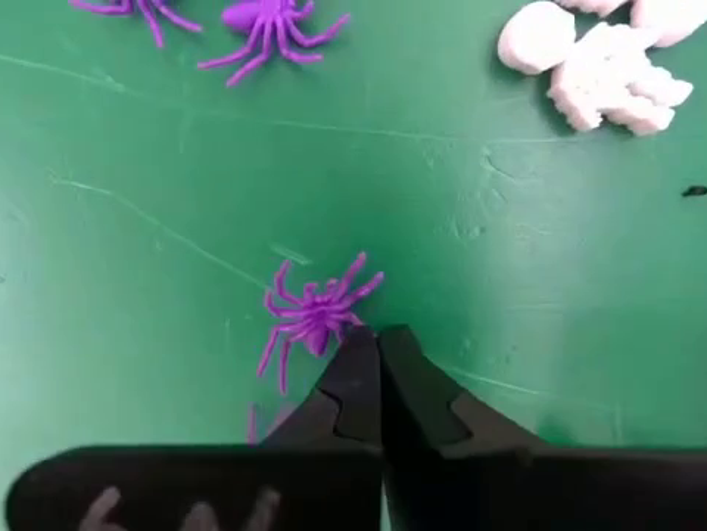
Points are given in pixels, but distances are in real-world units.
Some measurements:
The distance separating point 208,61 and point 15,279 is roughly 0.06 meters.
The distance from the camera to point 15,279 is 0.10 meters.
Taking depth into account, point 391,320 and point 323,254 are 0.02 meters apart.
